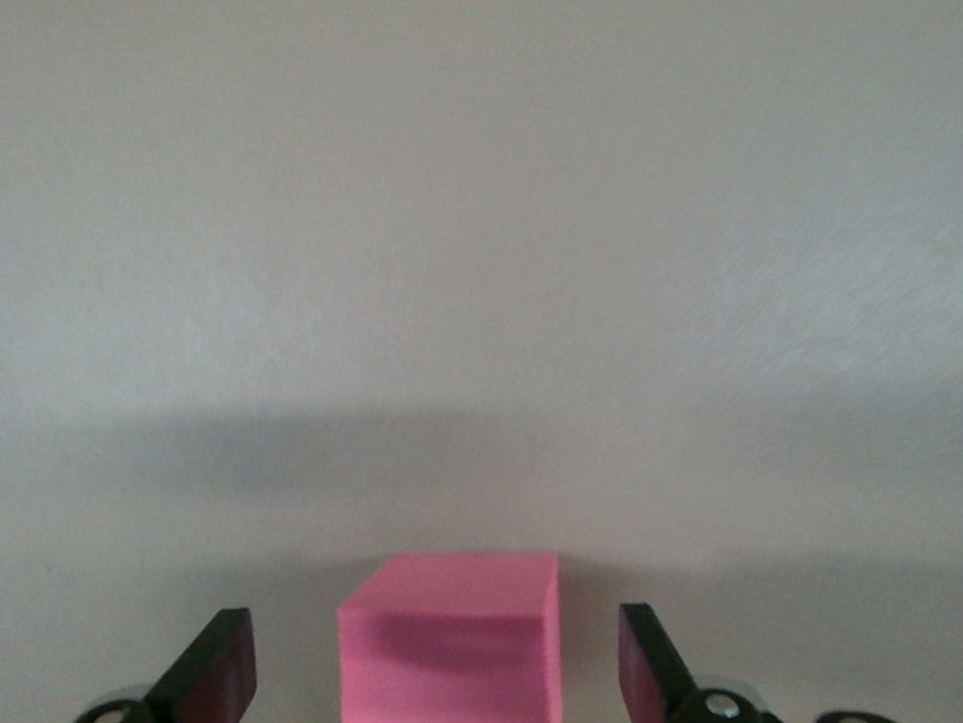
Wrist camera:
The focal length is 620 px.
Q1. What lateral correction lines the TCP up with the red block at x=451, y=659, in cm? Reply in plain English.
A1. Maybe 0.4 cm right.

